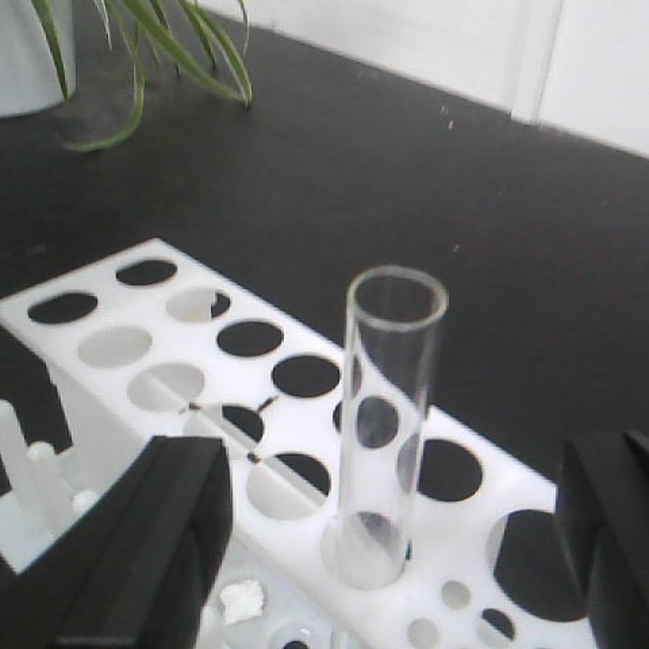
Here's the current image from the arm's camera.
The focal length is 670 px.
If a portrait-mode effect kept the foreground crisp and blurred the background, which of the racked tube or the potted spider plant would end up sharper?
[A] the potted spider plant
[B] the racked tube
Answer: [B]
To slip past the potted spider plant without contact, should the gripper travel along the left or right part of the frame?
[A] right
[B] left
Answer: [A]
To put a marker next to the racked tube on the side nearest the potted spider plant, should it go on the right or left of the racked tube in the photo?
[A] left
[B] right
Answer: [A]
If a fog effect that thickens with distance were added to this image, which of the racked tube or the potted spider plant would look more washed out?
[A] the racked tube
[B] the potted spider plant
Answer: [B]
